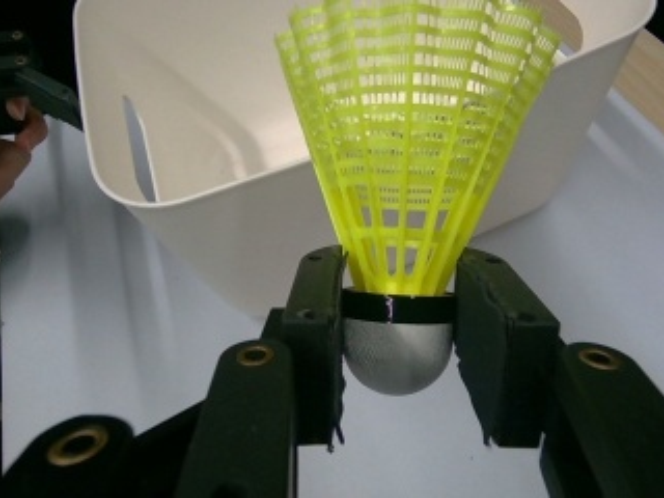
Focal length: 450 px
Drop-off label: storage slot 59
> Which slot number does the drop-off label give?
Slot 59
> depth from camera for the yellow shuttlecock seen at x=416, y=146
~0.086 metres.
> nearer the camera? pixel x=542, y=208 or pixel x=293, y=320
Pixel x=293, y=320.
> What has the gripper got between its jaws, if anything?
The gripper is holding a yellow shuttlecock by its rounded base.
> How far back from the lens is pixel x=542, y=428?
~0.073 metres.
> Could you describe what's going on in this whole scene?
A dark gripper holds a bright yellow shuttlecock with a grey rounded base and a black band. Behind it is a white bin with a cut-out handle, standing on a pale surface. At the left edge, part of a hand can be seen next to a dark mechanical part.
